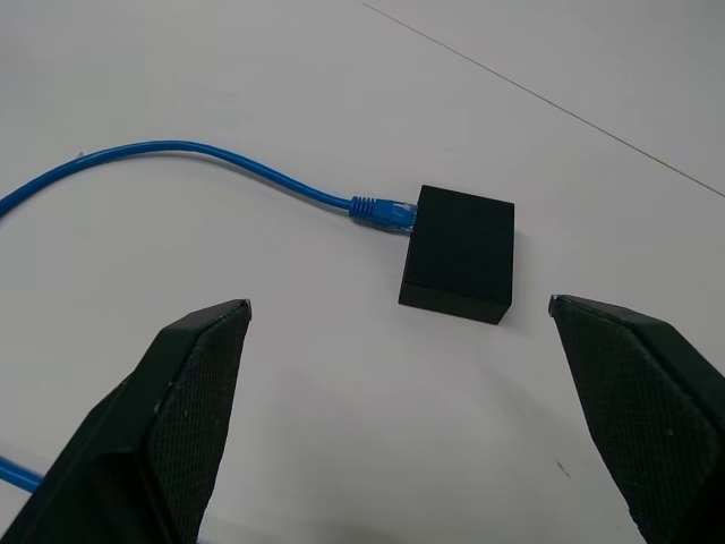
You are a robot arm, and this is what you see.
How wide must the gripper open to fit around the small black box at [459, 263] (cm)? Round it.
4 cm
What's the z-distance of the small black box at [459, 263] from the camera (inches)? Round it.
7 in
